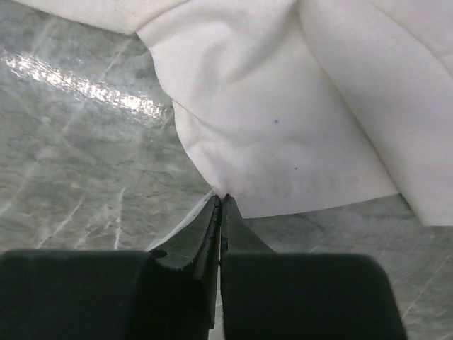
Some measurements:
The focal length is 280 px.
how far till the fingertips are even with the cloth @ (313, 104)
Give it in inches.
Answer: Around 1.2 in to go.
gripper to the cloth @ (313, 104): go left or go right?
Answer: That's right.
